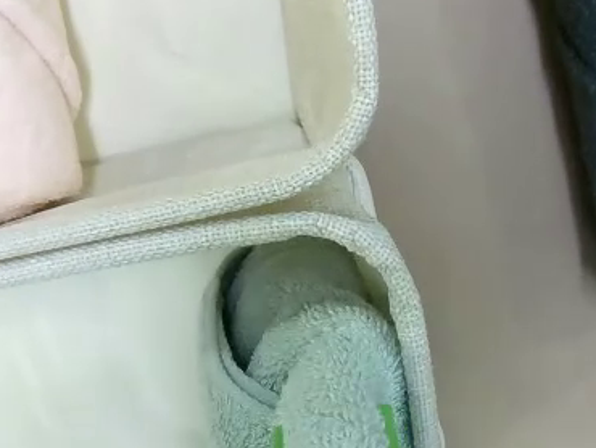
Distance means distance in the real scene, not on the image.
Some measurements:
How distant is point (161,145) from point (168,97)?
Answer: ~0.023 meters
Say whether point (364,120) is located less than 0.07 meters from the camera that shot this. True or false?
Answer: False
please estimate depth for point (97,211)
Answer: ~0.148 meters
